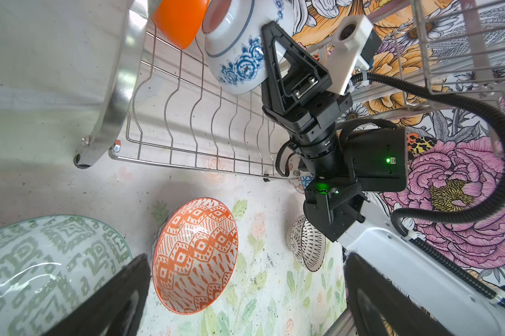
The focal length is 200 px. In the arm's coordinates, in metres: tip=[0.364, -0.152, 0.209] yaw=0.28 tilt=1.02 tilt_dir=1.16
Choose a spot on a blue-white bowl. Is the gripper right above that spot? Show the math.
Blue-white bowl: at (239, 43)
Where the gripper would land: (119, 234)
Error right in the image ≈ 0.039 m
Error up in the image ≈ 0.173 m
Image right, in the arm's axes = (cos(yaw), sin(yaw)) = (cos(0.28), sin(0.28)) = (0.961, 0.276)
Image up, in the arm's axes = (-sin(yaw), cos(yaw)) = (-0.276, 0.961)
Move = error right × image right + error up × image up = 0.039 × (0.961, 0.276) + 0.173 × (-0.276, 0.961) = (-0.010, 0.177) m
Target = tip + move = (0.364, -0.152) + (-0.010, 0.177) = (0.354, 0.025) m
Distance to move = √((-0.010)² + 0.177²) = 0.177 m
Lined up (within 0.02 m)? 0.177 ≥ 0.02, so no
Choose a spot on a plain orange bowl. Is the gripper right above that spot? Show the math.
Plain orange bowl: at (183, 9)
Where the gripper would land: (119, 234)
Error right in the image ≈ -0.004 m
Error up in the image ≈ 0.203 m
Image right, in the arm's axes = (cos(yaw), sin(yaw)) = (cos(0.28), sin(0.28)) = (0.961, 0.276)
Image up, in the arm's axes = (-sin(yaw), cos(yaw)) = (-0.276, 0.961)
Move = error right × image right + error up × image up = -0.004 × (0.961, 0.276) + 0.203 × (-0.276, 0.961) = (-0.060, 0.194) m
Target = tip + move = (0.364, -0.152) + (-0.060, 0.194) = (0.304, 0.042) m
Distance to move = √((-0.060)² + 0.194²) = 0.203 m
Lined up (within 0.02 m)? 0.203 ≥ 0.02, so no
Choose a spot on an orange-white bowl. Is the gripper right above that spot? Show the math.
Orange-white bowl: at (194, 256)
Where the gripper would land: (119, 234)
Error right in the image ≈ 0.093 m
Error up in the image ≈ -0.034 m
Image right, in the arm's axes = (cos(yaw), sin(yaw)) = (cos(0.28), sin(0.28)) = (0.961, 0.276)
Image up, in the arm's axes = (-sin(yaw), cos(yaw)) = (-0.276, 0.961)
Move = error right × image right + error up × image up = 0.093 × (0.961, 0.276) + (-0.034) × (-0.276, 0.961) = (0.099, -0.007) m
Target = tip + move = (0.364, -0.152) + (0.099, -0.007) = (0.463, -0.159) m
Distance to move = √(0.099² + (-0.007)²) = 0.099 m
Lined up (within 0.02 m)? 0.099 ≥ 0.02, so no
